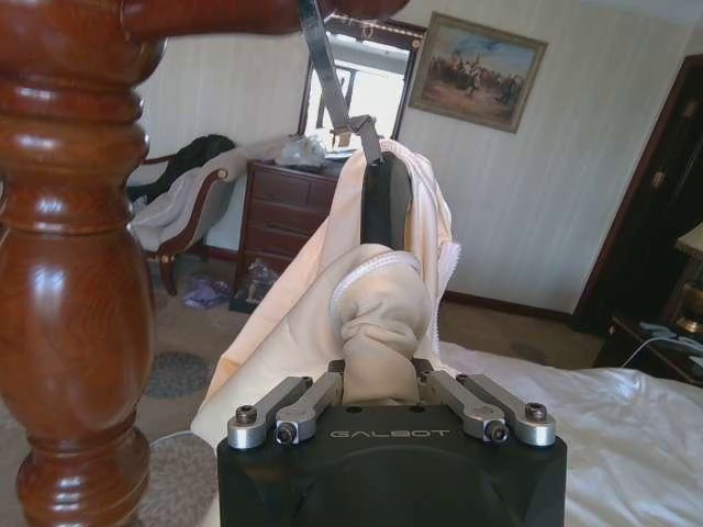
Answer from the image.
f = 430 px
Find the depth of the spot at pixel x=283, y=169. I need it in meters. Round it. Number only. 2.73
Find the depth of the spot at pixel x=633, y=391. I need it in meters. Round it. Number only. 1.54
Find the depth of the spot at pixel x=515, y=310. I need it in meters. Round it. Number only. 3.62
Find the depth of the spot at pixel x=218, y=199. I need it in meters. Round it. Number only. 2.73
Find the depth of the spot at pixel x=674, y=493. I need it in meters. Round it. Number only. 1.07
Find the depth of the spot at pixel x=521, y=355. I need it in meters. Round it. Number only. 2.98
